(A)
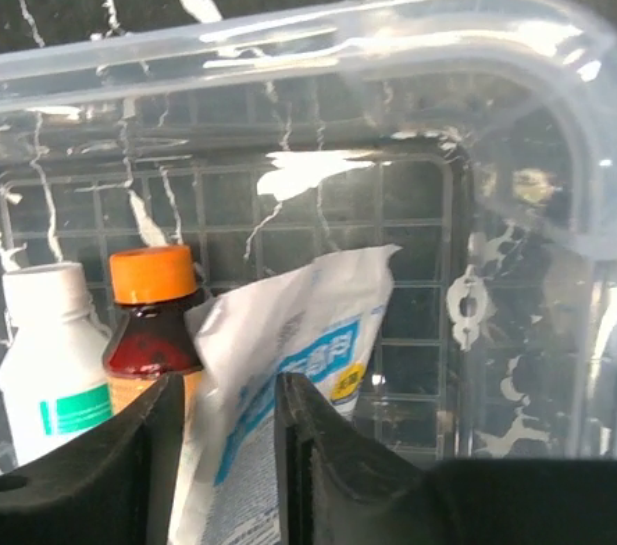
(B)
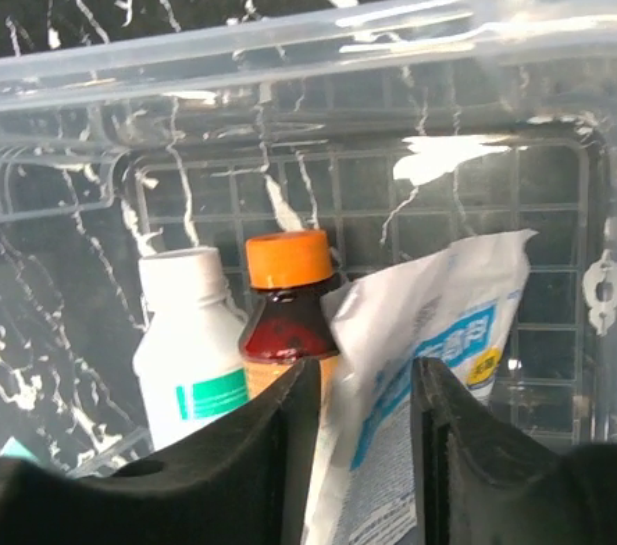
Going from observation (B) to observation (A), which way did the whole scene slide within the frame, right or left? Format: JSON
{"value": "left"}
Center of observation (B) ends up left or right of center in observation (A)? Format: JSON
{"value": "left"}
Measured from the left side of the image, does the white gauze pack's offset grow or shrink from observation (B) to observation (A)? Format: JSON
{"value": "shrink"}
